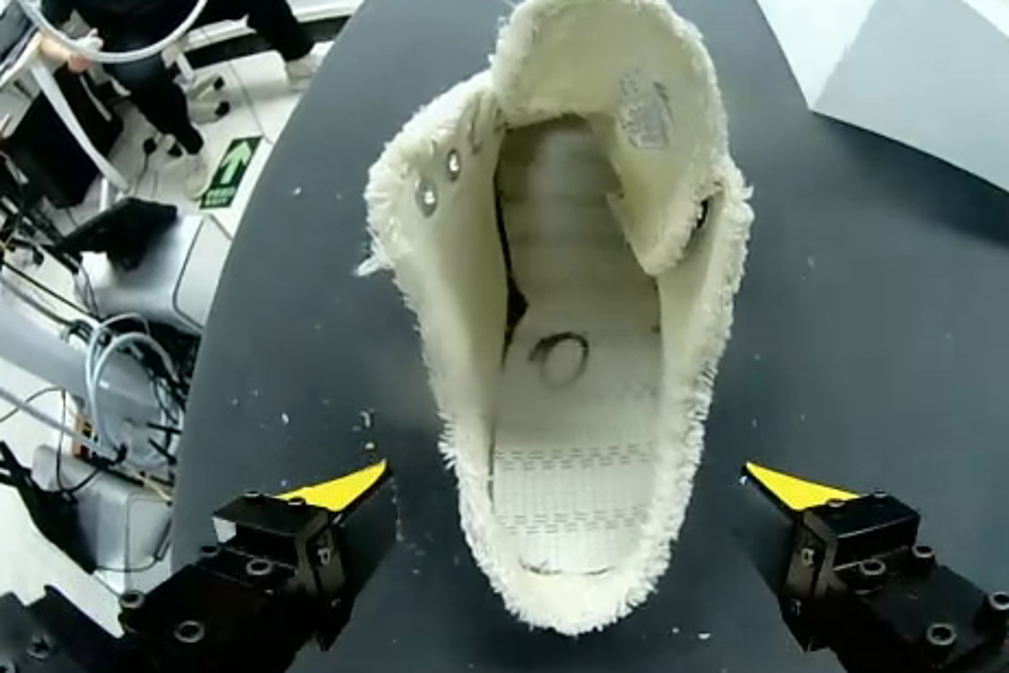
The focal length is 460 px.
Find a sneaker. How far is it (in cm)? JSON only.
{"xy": [575, 394], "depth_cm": 17.7}
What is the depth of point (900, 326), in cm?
21.6
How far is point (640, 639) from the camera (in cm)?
14.9
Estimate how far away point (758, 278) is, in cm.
21.9
